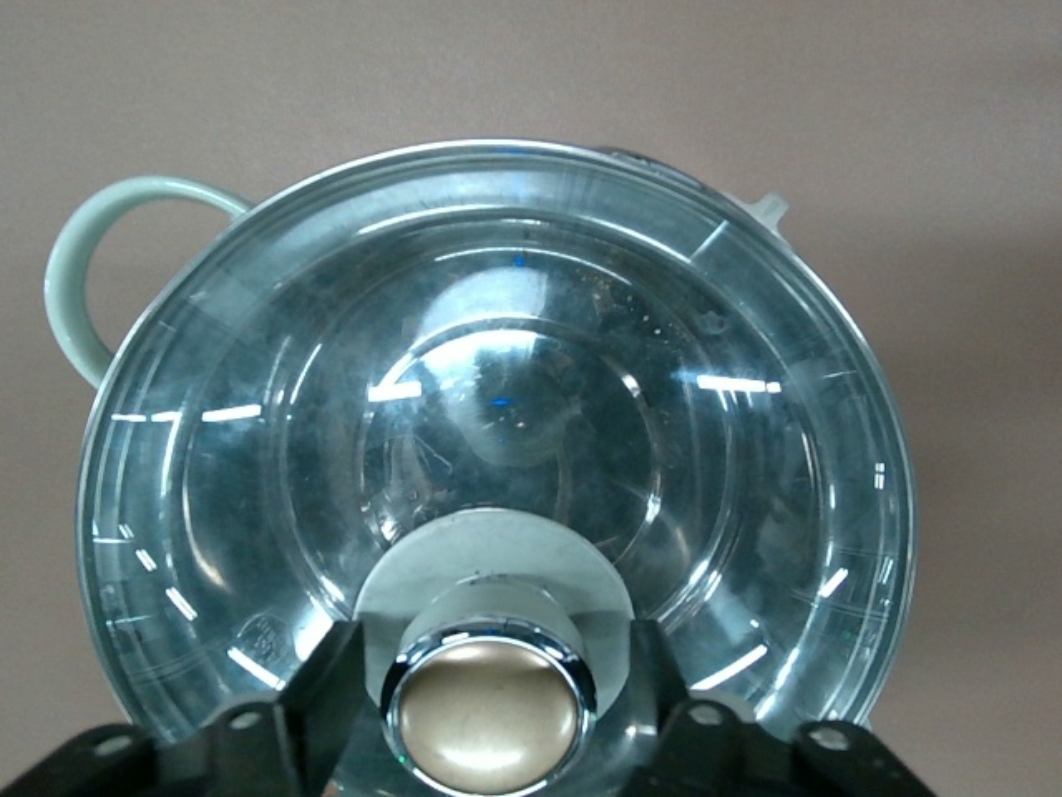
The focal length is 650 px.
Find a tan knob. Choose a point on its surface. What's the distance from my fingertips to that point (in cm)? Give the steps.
Where the fingertips would meet: at (495, 649), depth: about 16.4 cm
Tan knob: at (488, 713), depth: about 13.4 cm
Ahead = object depth - fingertip depth = 13.4 - 16.4 = -3.0 cm
Right of the fingertips: about 0.0 cm
Down from the fingertips: about 0.2 cm
Distance = sqrt(ahead^2 + right^2 + down^2) = sqrt((-3.0)^2 + 0.0^2 + 0.2^2) = 3.0 cm
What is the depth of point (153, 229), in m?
0.29
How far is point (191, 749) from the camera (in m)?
0.11
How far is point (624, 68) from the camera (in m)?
0.29
